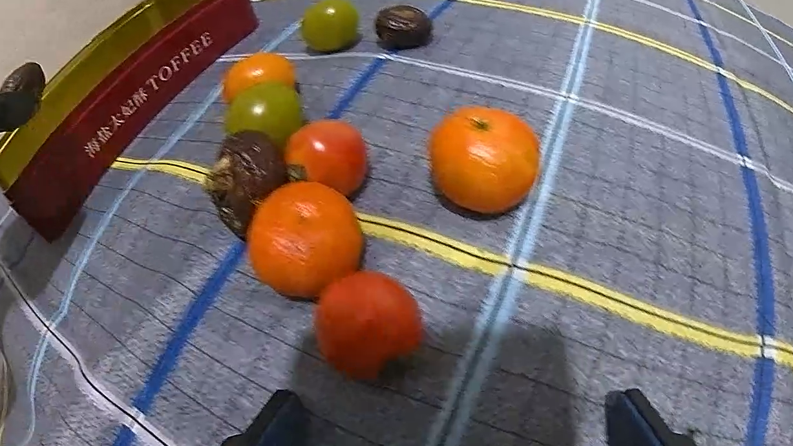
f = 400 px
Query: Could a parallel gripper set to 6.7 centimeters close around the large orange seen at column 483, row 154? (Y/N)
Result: Y.
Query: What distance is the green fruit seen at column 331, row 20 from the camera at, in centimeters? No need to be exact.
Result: Estimated at 19 centimeters.
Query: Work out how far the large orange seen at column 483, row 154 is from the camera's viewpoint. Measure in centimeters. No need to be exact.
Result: That's 13 centimeters.
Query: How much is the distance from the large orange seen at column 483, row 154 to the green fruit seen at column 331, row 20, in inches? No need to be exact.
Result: Approximately 6 inches.
